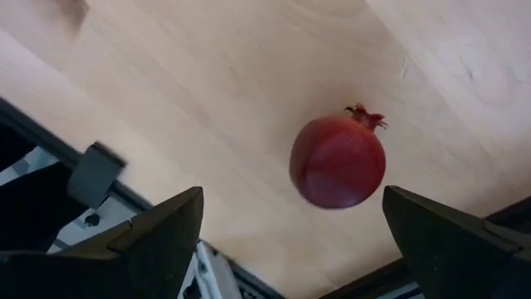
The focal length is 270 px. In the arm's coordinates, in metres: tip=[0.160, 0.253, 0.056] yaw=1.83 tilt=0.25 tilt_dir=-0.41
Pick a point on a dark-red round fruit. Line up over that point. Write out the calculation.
Dark-red round fruit: at (338, 162)
Going straight down, the gripper lands at: (296, 164)
Gap right in the picture ~ 0.018 m
Gap up in the picture ~ 0.006 m
Picture right, in the arm's axes = (cos(yaw), sin(yaw)) = (cos(1.83), sin(1.83)) = (-0.256, 0.967)
Picture up, in the arm's axes = (-sin(yaw), cos(yaw)) = (-0.967, -0.256)
Move = gap right * picture right + gap up * picture up = 0.018 * (-0.256, 0.967) + 0.006 * (-0.967, -0.256) = (-0.010, 0.016) m
Goal = tip + move = (0.160, 0.253) + (-0.010, 0.016) = (0.150, 0.269) m
Length of the move = sqrt((-0.010)**2 + 0.016**2) = 0.019 m
Lined up to begin with (within 0.02 m)? 0.019 < 0.02, so yes
